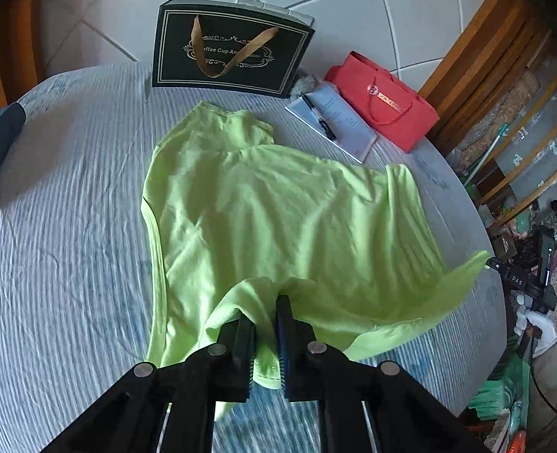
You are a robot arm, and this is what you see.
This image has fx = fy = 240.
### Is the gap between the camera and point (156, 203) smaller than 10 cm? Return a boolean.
false

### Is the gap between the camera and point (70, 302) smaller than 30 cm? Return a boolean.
true

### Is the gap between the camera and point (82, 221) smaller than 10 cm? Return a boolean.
false

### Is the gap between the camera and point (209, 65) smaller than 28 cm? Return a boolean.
false

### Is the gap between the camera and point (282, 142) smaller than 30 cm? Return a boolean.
false

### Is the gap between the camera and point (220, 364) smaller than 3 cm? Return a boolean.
false

